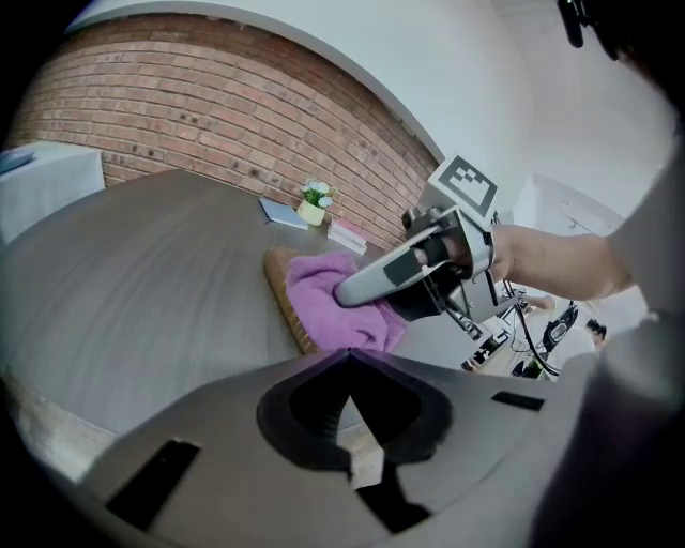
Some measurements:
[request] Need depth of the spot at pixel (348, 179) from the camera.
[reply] 74.6 centimetres.
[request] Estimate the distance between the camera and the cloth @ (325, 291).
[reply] 14.0 centimetres.
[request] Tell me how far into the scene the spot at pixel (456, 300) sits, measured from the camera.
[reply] 13.3 centimetres.
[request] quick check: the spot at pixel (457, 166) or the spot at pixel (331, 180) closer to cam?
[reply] The spot at pixel (457, 166).
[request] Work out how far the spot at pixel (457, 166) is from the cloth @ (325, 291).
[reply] 17.0 centimetres.
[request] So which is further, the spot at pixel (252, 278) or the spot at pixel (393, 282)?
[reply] The spot at pixel (252, 278).
